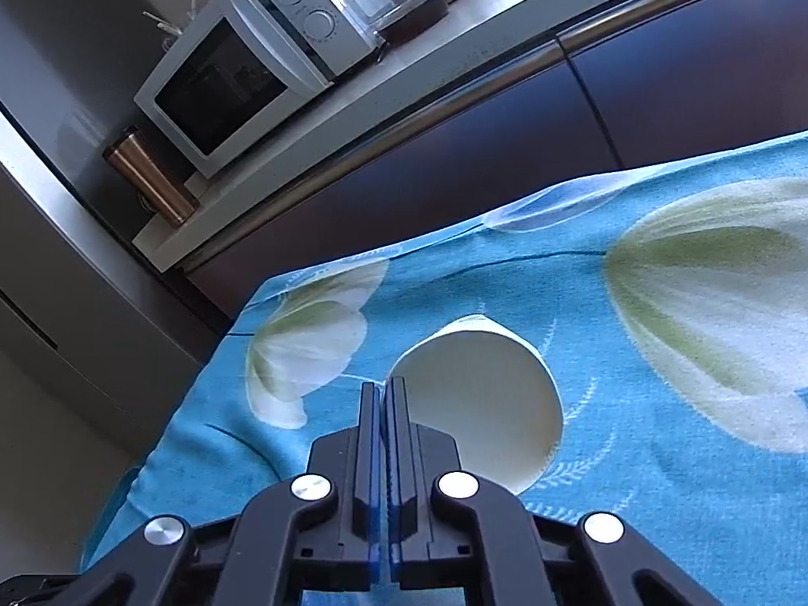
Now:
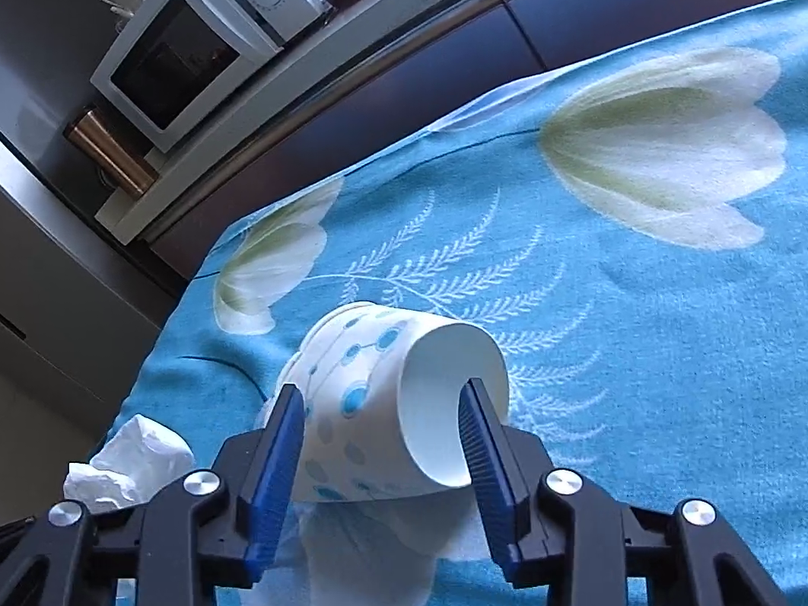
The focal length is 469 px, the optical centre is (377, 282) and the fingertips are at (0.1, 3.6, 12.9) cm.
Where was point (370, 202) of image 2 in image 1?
[415, 300]
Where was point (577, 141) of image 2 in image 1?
[646, 277]
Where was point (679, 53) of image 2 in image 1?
[767, 178]
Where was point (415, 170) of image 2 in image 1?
[465, 273]
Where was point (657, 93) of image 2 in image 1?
[740, 231]
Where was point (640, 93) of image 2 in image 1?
[722, 228]
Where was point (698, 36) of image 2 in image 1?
[789, 157]
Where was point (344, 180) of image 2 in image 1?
[389, 265]
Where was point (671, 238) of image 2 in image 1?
[730, 428]
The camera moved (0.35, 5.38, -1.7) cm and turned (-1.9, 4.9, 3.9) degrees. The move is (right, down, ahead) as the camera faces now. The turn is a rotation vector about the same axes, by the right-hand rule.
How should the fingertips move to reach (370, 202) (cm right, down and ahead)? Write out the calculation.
Same point in image 1: (415, 300)
Lens distortion: small
With the camera's turn undone = (415, 300) rotated by (1.9, -4.9, -3.9) degrees = (375, 283)
Shift in y = 283 - 202 = 81 px
Pixels from centre = 283 - 282 = 1 px
Depth = (focal length × move down - pixels from centre × move ahead) / shift = (469 × 5.38 - 1 × (-1.7)) / 81 = (2523.22 - (-1.7)) / 81 = 2524.92 / 81 = 31.2 cm
Right of the camera = (x - centre x) × depth / focal length = (370 - 377) × 31.2 / 469 = -0.5 cm
Down from the camera = (y - centre y) × depth / focal length = (202 - 282) × 31.2 / 469 = -5.3 cm
From the fingertips = (right, down, depth) - fingertips = (-0.5, -5.3, 31.2) - (0.1, 3.6, 12.9) = (-0.6, -8.9, 18.3) cm
Would the fingertips close on that exact spot? no
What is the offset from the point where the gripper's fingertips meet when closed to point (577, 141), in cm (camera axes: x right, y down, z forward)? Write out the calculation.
Same point in image 1: (646, 277)
Lens distortion: too large to triangulate
Depth by eye ≈ 21.1 cm
Right of the camera ≈ 10.0 cm
Down from the camera ≈ -7.0 cm
From the fingertips = (right, down, depth) - fingertips = (10.0, -7.0, 21.1) - (0.1, 3.6, 12.9) = (9.9, -10.6, 8.2) cm
Would the fingertips close on that exact spot? no
